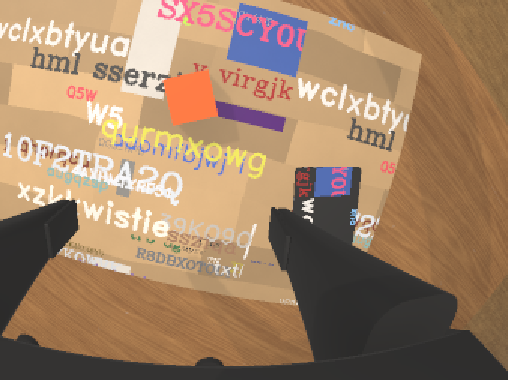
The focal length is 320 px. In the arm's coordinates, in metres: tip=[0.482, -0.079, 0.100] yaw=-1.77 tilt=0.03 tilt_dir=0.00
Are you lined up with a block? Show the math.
Block: pixel (190, 96)
Spot straight below the gripper: (183, 179)
Offset right in the picture: about 0.005 m
Offset up in the picture: about 0.058 m
Picture right, in the arm's axes = (cos(yaw), sin(yaw)) = (cos(-1.77), sin(-1.77)) = (-0.198, -0.980)
Picture up, in the arm's axes = (-sin(yaw), cos(yaw)) = (0.980, -0.198)
Move = offset right * picture right + offset up * picture up = 0.005 * (-0.198, -0.980) + 0.058 * (0.980, -0.198) = (0.056, -0.016) m
New position = tip + move = (0.482, -0.079) + (0.056, -0.016) = (0.538, -0.095) m
Length of the move = sqrt(0.056^2 + (-0.016)^2) = 0.058 m
Lined up (within 0.02 m)? 0.058 >= 0.02, so no
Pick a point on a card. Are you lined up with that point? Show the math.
Card: pixel (328, 199)
Spot straight below the gripper: (183, 179)
Offset right in the picture: about 0.110 m
Offset up in the picture: about -0.013 m
Picture right, in the arm's axes = (cos(yaw), sin(yaw)) = (cos(-1.77), sin(-1.77)) = (-0.198, -0.980)
Picture up, in the arm's axes = (-sin(yaw), cos(yaw)) = (0.980, -0.198)
Move = offset right * picture right + offset up * picture up = 0.110 * (-0.198, -0.980) + (-0.013) * (0.980, -0.198) = (-0.035, -0.105) m
New position = tip + move = (0.482, -0.079) + (-0.035, -0.105) = (0.447, -0.184) m
Length of the move = sqrt((-0.035)^2 + (-0.105)^2) = 0.111 m
Lined up (within 0.02 m)? 0.111 >= 0.02, so no
